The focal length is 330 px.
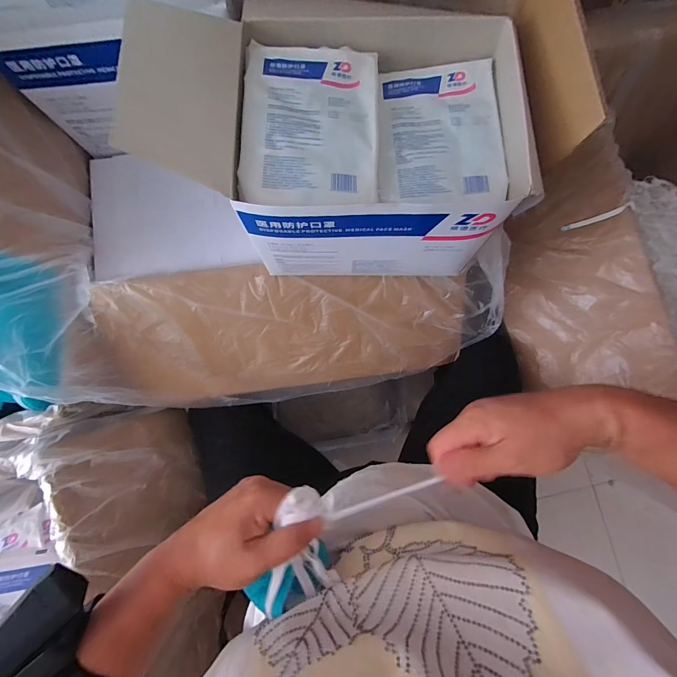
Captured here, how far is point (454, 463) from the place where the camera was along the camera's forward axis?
0.246 metres

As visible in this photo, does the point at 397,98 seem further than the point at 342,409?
No

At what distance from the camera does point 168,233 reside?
0.525 metres

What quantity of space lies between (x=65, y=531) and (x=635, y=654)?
538mm

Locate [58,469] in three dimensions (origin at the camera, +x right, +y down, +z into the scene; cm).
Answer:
(-34.9, 16.3, 41.6)

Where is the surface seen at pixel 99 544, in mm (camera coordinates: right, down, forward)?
(-300, 258, 420)

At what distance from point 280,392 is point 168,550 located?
293 mm

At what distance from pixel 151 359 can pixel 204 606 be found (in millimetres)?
358

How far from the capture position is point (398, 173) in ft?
1.080

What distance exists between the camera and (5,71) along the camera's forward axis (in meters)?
0.361

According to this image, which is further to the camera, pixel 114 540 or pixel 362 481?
pixel 114 540

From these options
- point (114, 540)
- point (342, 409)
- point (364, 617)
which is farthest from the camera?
point (342, 409)

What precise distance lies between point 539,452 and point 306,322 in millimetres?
344

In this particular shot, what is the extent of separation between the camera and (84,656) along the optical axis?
21.0 centimetres

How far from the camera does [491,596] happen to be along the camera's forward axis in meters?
0.199

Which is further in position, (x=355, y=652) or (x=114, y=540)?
(x=114, y=540)

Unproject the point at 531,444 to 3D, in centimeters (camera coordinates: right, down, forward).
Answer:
(13.1, 7.2, 22.6)

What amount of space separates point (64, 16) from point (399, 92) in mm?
329

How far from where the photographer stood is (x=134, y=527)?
1.473ft

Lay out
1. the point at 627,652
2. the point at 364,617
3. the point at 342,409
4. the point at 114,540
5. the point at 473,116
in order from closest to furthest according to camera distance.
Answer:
the point at 627,652, the point at 364,617, the point at 473,116, the point at 114,540, the point at 342,409

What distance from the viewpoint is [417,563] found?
22.7 cm

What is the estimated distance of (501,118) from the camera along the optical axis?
0.334 meters
